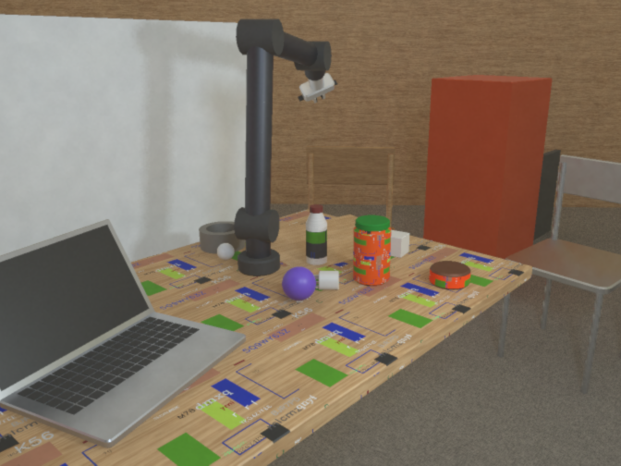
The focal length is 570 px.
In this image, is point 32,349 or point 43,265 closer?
point 32,349

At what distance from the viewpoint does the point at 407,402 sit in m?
2.188

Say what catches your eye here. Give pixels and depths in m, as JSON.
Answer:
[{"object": "laptop", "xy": [77, 336], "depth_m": 0.933}, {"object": "ball", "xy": [298, 283], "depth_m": 1.091}, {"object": "plug", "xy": [327, 280], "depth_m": 1.156}]

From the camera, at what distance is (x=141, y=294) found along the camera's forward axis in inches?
41.62

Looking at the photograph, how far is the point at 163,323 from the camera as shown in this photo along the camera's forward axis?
3.349 ft

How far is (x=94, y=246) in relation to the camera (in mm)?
1012

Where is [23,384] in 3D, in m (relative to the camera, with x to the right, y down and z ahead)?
(-0.412, 0.217, 0.845)

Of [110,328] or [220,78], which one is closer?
[110,328]

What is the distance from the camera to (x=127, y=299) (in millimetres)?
1031

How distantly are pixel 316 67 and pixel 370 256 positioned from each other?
0.530m

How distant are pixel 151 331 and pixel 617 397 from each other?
1959 millimetres

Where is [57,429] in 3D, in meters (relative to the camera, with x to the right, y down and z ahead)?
(-0.329, 0.256, 0.764)

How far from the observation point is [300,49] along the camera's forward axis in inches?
51.31

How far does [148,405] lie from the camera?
792 mm

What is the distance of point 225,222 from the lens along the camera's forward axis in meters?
1.466

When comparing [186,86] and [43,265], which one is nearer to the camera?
[43,265]

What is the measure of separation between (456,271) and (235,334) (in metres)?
0.477

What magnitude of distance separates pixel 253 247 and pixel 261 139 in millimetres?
233
